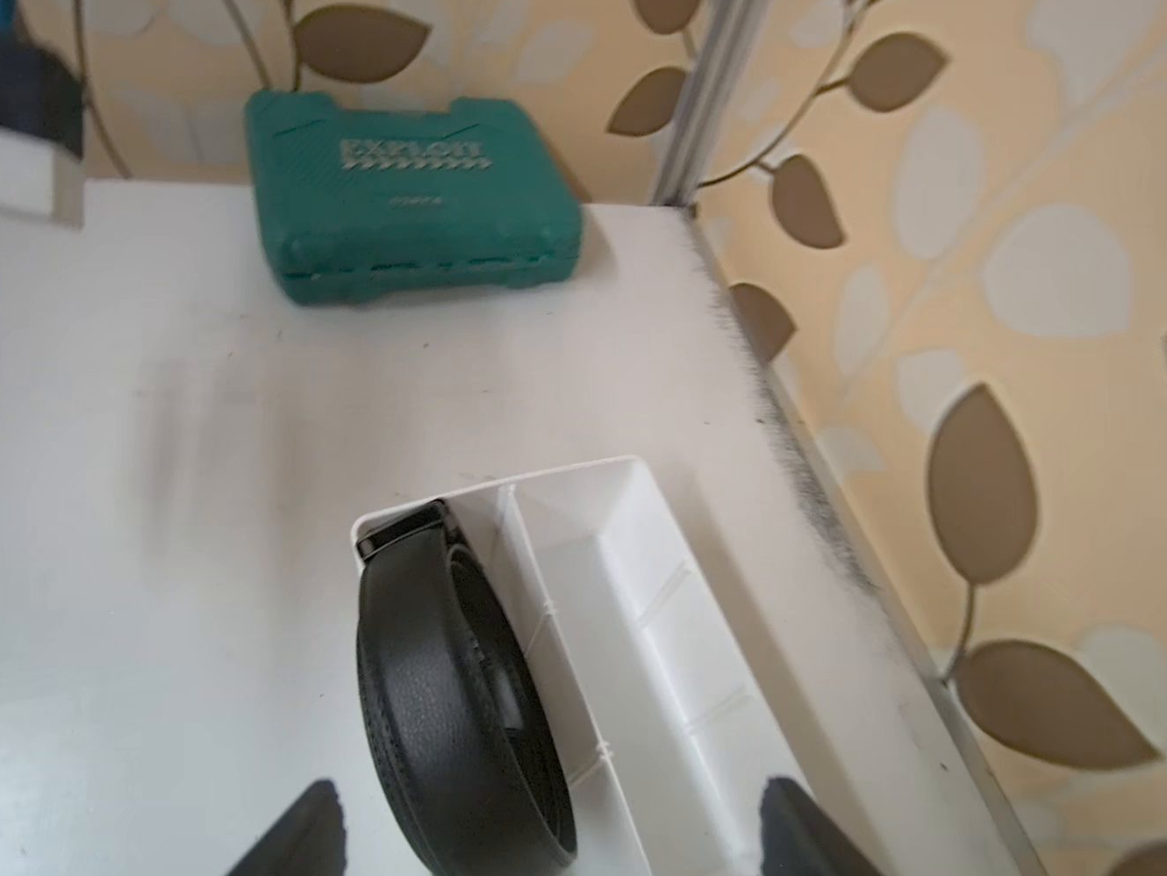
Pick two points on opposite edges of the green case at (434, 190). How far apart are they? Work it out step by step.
Actual size ≈ 25.5 cm
Edge pixels: (256, 199), (565, 184)
Size in pixels = √((565 − 256)² + (199 − 184)²) = 309 px
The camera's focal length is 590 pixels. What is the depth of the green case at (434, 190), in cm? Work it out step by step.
Depth = focal length × actual size / size in pixels = 590 × 25.5 / 309 = 48.7 cm
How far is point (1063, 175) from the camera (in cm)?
32.8
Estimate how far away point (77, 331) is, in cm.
40.0
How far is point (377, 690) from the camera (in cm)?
20.3
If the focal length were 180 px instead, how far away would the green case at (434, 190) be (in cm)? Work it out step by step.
Depth = focal length × actual size / size in pixels = 180 × 25.5 / 309 = 14.9 cm
